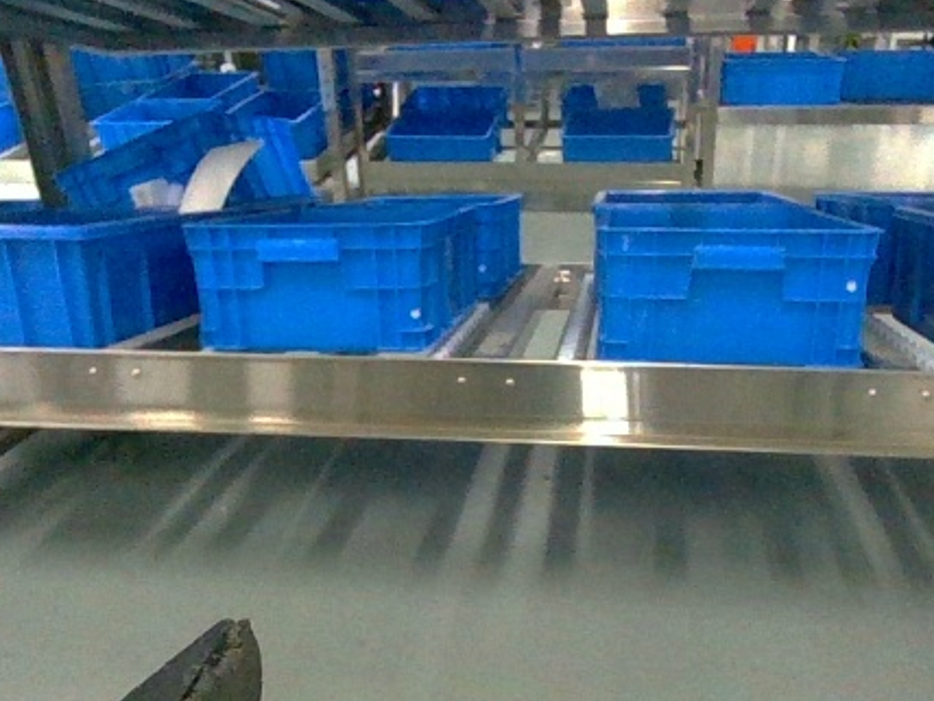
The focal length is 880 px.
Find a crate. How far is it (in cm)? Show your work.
Pixel: (712, 278)
Endpoints: (599, 274), (865, 282)
Apparent size = √((865 - 599)² + (282 - 274)²) = 266 px
Actual size ≈ 31.2 cm
Depth = focal length × actual size / apparent size = 880 × 31.2 / 266 = 103.2 cm
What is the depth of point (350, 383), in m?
1.121
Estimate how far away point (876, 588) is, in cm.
114.8
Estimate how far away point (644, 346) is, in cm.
112.1
